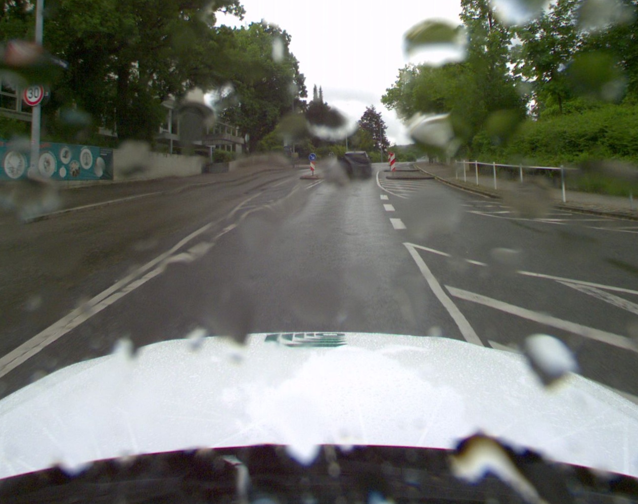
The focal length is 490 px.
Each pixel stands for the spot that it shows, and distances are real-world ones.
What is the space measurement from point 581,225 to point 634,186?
5134mm

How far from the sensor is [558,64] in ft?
65.0

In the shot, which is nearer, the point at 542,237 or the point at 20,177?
the point at 542,237

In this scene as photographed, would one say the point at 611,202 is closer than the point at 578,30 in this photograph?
Yes

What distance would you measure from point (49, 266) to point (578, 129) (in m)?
16.5

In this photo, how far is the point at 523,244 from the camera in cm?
835

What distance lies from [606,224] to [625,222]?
832 millimetres

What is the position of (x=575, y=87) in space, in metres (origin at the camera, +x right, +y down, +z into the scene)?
(10.73, -6.83, 20.12)

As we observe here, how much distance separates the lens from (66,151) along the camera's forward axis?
1859cm

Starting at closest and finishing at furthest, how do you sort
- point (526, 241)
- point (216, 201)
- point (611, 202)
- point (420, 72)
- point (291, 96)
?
1. point (526, 241)
2. point (611, 202)
3. point (216, 201)
4. point (291, 96)
5. point (420, 72)

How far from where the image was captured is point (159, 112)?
25086 mm

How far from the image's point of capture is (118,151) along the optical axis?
22281 millimetres

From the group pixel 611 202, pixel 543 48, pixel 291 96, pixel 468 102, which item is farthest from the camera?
pixel 291 96

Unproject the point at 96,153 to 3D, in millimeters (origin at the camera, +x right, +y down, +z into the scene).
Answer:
(-9786, -4209, 20646)

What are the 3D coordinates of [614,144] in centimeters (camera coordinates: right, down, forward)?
(919, -333, 1535)

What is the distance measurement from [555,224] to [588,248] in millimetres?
2554

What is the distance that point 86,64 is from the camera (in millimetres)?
19561

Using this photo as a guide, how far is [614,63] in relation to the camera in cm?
1859

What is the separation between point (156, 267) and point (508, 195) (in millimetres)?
12296

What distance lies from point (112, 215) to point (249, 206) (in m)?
3.64

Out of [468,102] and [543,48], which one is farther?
[468,102]

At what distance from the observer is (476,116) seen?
27.4 m

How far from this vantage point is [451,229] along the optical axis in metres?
9.90
